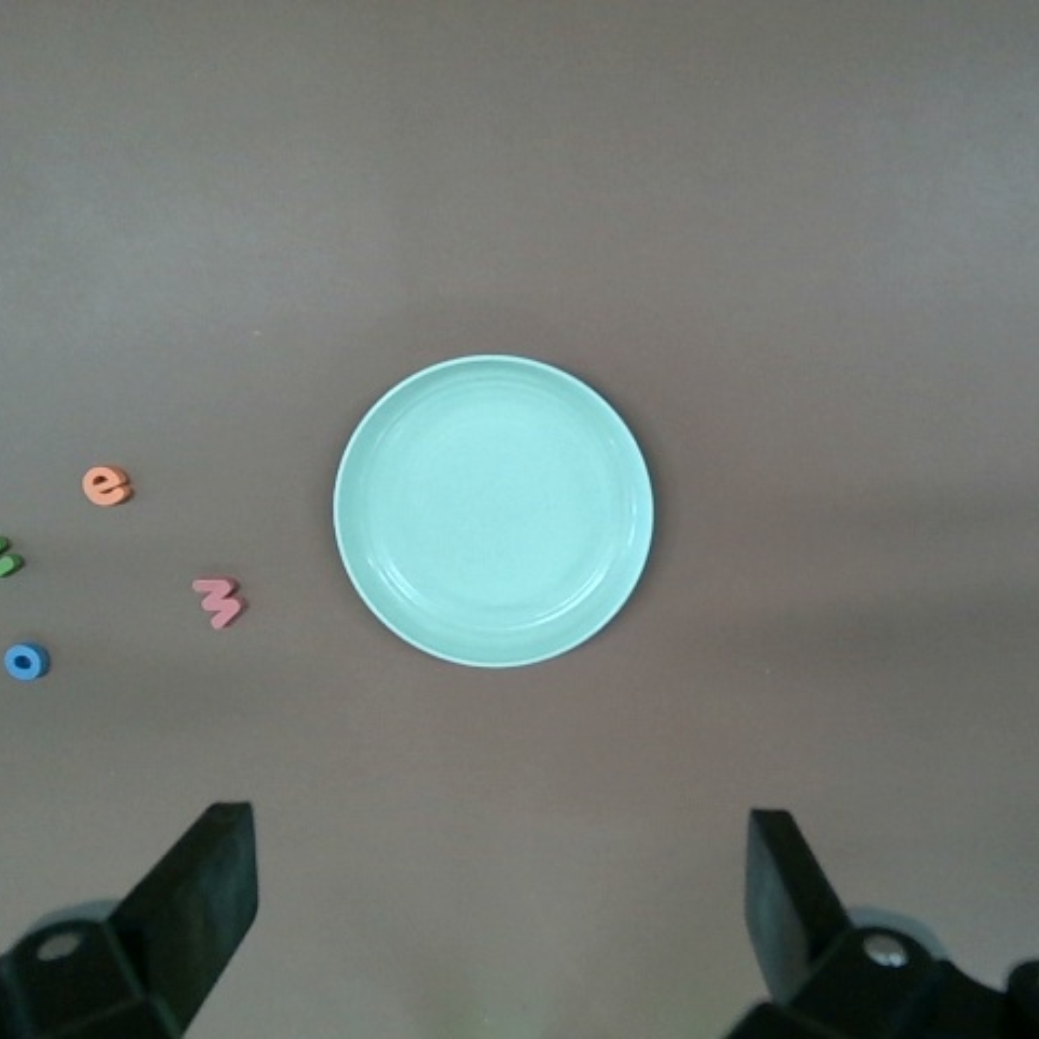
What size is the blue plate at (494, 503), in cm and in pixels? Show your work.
True size ≈ 19.9 cm
Opposite edges: (334, 510), (652, 510)
Size in the image = 652 − 334 = 318 px
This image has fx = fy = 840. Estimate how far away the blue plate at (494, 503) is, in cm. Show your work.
Distance from the camera = focal length × true size / size in the image = 840 × 19.9 / 318 = 52.6 cm
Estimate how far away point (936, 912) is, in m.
0.604
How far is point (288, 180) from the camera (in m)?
0.505
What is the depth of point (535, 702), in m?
0.574
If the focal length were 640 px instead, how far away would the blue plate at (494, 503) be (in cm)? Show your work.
Distance from the camera = focal length × true size / size in the image = 640 × 19.9 / 318 = 40.1 cm
